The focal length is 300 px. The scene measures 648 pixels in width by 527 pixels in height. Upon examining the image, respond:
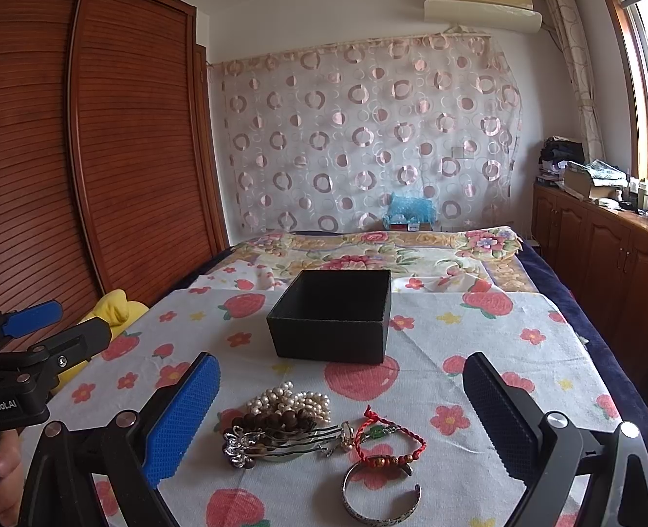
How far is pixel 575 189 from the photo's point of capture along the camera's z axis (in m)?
1.261

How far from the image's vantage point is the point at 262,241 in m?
1.580

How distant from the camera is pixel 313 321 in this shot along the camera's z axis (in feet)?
1.009

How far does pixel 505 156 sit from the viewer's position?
1770mm

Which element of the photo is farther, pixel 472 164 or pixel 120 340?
pixel 472 164

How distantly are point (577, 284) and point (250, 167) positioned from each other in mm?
2440

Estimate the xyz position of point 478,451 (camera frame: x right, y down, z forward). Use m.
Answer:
(0.124, 0.153, 0.186)

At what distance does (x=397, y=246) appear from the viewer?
1387mm

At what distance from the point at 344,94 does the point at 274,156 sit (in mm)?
709

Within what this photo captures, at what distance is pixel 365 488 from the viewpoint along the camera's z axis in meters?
0.179

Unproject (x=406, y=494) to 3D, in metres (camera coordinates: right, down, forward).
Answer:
(0.058, 0.170, 0.167)

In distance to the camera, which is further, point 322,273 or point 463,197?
point 463,197

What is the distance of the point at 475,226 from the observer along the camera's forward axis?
2016mm

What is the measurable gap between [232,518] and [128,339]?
36.0cm

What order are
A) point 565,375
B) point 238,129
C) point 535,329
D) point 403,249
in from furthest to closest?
point 238,129 → point 403,249 → point 535,329 → point 565,375

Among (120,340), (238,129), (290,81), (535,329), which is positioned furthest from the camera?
(238,129)

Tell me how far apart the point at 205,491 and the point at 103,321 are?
0.163 meters

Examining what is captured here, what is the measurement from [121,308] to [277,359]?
0.533m

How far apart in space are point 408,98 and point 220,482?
7.286 ft

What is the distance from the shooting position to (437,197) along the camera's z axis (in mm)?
2047

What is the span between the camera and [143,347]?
0.386 metres

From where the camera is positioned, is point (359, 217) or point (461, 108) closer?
point (461, 108)

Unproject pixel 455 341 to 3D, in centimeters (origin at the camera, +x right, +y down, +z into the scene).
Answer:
(15.6, 9.3, 32.3)
